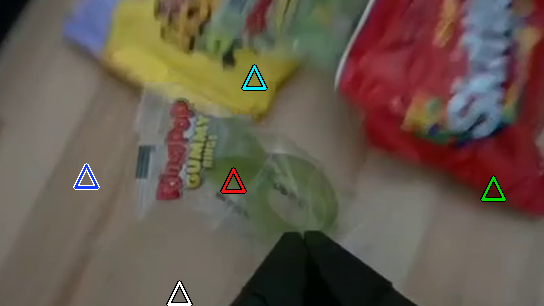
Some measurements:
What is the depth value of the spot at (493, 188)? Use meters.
0.126 metres
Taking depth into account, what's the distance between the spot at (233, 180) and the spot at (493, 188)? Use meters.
0.075 metres
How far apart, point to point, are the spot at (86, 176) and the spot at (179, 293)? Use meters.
0.049 metres
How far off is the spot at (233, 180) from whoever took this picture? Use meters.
0.130 metres
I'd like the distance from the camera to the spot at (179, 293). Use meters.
0.126 metres
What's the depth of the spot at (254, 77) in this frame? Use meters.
0.139 metres
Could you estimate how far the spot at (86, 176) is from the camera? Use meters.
0.139 metres
